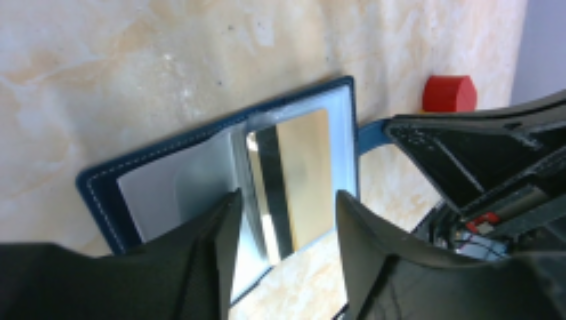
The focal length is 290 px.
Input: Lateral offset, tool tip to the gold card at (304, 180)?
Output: 9 mm to the right.
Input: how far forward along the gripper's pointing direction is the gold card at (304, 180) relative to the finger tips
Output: About 18 mm.
